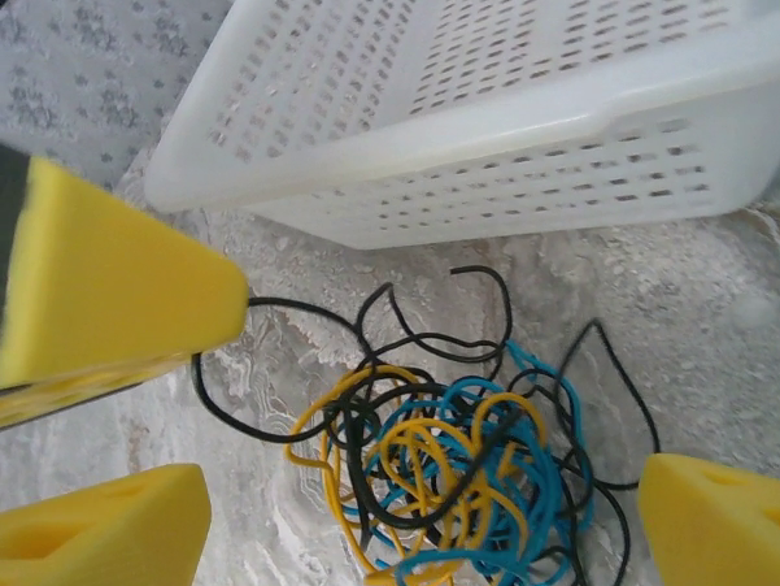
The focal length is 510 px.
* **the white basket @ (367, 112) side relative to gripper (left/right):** left
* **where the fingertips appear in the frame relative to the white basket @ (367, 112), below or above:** below
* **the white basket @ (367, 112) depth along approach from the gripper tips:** 25.3 cm
